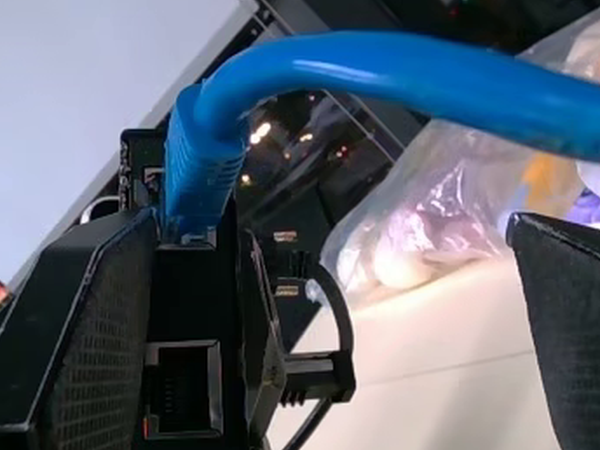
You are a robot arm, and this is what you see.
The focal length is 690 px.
> Tell me how far into the scene the blue plug near (194, 170) sits, measured from the camera.
A: 9.6 centimeters B: 30.6 centimeters C: 17.2 centimeters D: 54.5 centimeters
A
> Tell me how far into the scene the box near (190, 351) sits, measured from the camera.
A: 6.4 centimeters B: 13.2 centimeters C: 27.4 centimeters
B
> Tell me how far into the scene the spot at pixel (536, 227) sits, measured from the camera.
A: 2.6 centimeters B: 18.4 centimeters C: 4.9 centimeters D: 9.5 centimeters
D
> Tell me how far into the scene the spot at pixel (332, 395) sits, measured from the camera.
A: 9.4 centimeters B: 17.5 centimeters
B
> Tell me how far into the scene the spot at pixel (72, 279) sits, measured from the camera.
A: 7.2 centimeters B: 15.6 centimeters
A
> Tell me how far into the scene the spot at pixel (236, 426) sits, measured from the camera.
A: 7.4 centimeters B: 13.3 centimeters
B
> For this image, is the spot at pixel (583, 353) less than 20 centimeters away from the camera?
A: No B: Yes
B
